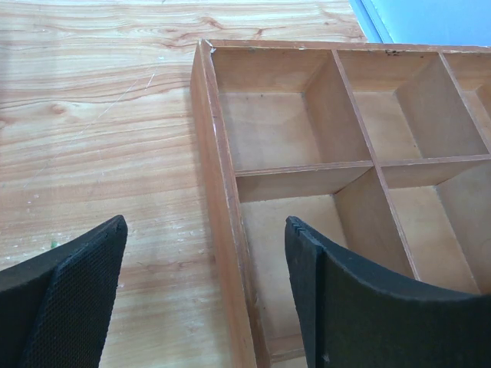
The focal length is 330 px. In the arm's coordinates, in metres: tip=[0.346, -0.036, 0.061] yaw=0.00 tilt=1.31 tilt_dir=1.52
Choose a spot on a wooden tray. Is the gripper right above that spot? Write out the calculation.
Wooden tray: at (223, 192)
Going straight down, the gripper lands at: (194, 250)
Offset right in the picture: about 0.009 m
Offset up in the picture: about 0.019 m
Picture right, in the arm's axes = (cos(yaw), sin(yaw)) = (cos(0.00), sin(0.00)) = (1.000, 0.000)
Picture up, in the arm's axes = (-sin(yaw), cos(yaw)) = (0.000, 1.000)
Move = offset right * picture right + offset up * picture up = 0.009 * (1.000, 0.000) + 0.019 * (0.000, 1.000) = (0.009, 0.019) m
Target = tip + move = (0.346, -0.036) + (0.009, 0.019) = (0.355, -0.017) m
Length of the move = sqrt(0.009^2 + 0.019^2) = 0.021 m
Lined up (within 0.02 m)? 0.021 >= 0.02, so no
